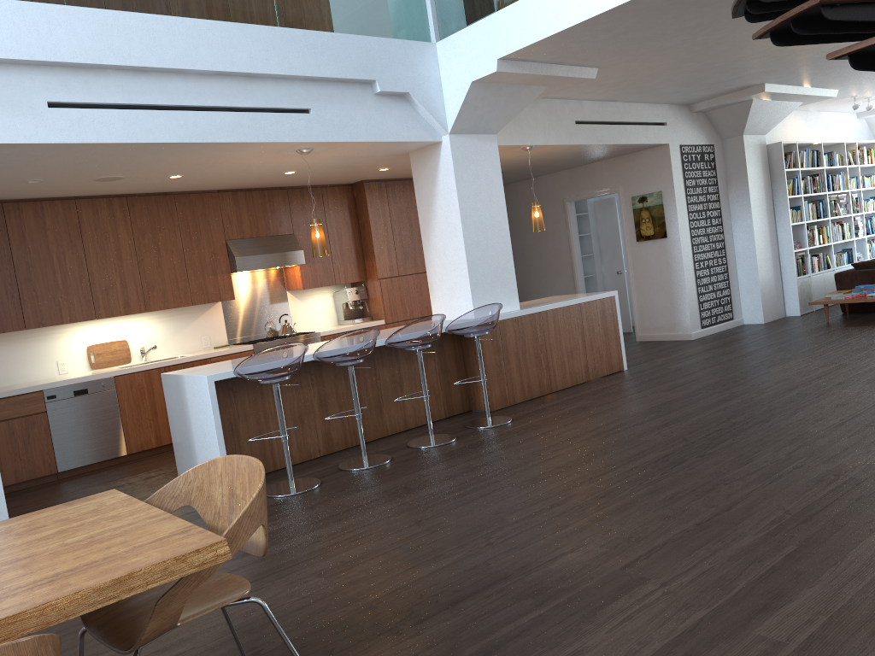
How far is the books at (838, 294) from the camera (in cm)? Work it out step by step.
Edge pixels: (824, 294), (852, 293)
True size: about 35.7 cm
Size in pixels = sqrt((852 - 824)^2 + (294 - 293)^2) = 28 px
Focal length: about 760 px
Depth = focal length * true size / size in pixels = 760 * 35.7 / 28 = 969.0 cm
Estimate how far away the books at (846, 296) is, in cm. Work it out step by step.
Edge pixels: (828, 297), (867, 295)
True size: about 48.4 cm
Size in pixels = sqrt((867 - 828)^2 + (297 - 295)^2) = 39 px
Depth = focal length * true size / size in pixels = 760 * 48.4 / 39 = 943.2 cm
